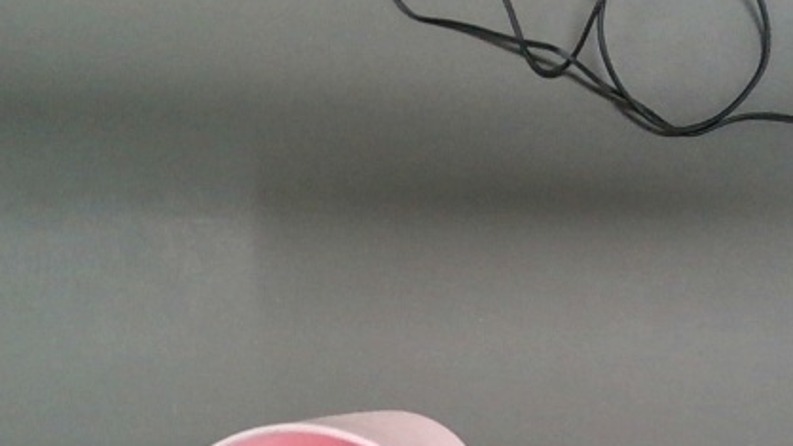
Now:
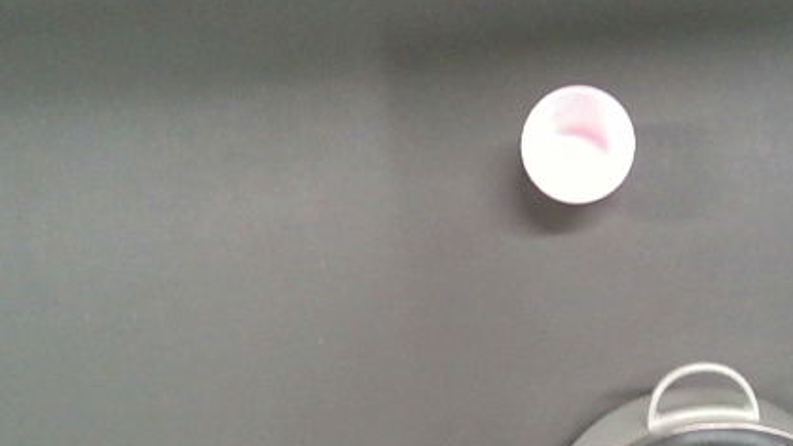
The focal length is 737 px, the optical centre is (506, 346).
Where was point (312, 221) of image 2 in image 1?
[165, 360]
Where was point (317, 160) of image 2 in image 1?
[177, 297]
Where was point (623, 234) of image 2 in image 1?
[492, 406]
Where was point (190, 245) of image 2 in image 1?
[29, 373]
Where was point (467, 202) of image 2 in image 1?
[332, 357]
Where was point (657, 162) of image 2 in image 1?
[532, 336]
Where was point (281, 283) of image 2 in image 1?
[126, 423]
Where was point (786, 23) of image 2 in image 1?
[672, 210]
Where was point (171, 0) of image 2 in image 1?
[32, 112]
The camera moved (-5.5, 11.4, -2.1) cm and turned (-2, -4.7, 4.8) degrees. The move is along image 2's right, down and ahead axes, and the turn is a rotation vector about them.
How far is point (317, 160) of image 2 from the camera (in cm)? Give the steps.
Same point in image 1: (177, 297)
Lens distortion: small
Without the rotation = (177, 297) rotated by (2, 4.7, -4.8) degrees = (243, 298)
Parallax in y = 298 - 160 = 138 px
Pixels from centre = 298 - 346 = -48 px
Depth = (focal length * move down - pixels from centre * move ahead) / parallax = (737 * 11.4 - (-48) * (-2.1)) / 138 = (8401.8 - 100.8) / 138 = 8301 / 138 = 60.2 cm
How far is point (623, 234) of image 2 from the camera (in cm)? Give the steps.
Same point in image 1: (492, 406)
Lens distortion: small
Without the rotation = (492, 406) rotated by (2, 4.7, -4.8) degrees = (556, 379)
Parallax in y = 379 - 234 = 145 px
Pixels from centre = 379 - 346 = 33 px
Depth = (focal length * move down - pixels from centre * move ahead) / parallax = (737 * 11.4 - 33 * (-2.1)) / 145 = (8401.8 - (-69.3)) / 145 = 8471.1 / 145 = 58.4 cm
